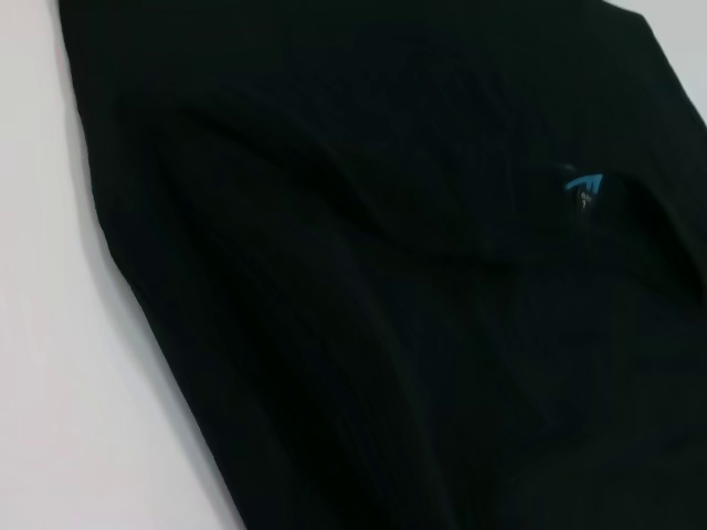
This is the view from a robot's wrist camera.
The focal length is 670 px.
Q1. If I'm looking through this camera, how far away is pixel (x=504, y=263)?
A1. I'd estimate 308 mm.

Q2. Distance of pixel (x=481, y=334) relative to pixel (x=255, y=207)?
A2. Estimated: 109 mm.

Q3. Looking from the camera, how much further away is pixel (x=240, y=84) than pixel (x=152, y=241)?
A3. 53 mm, approximately.

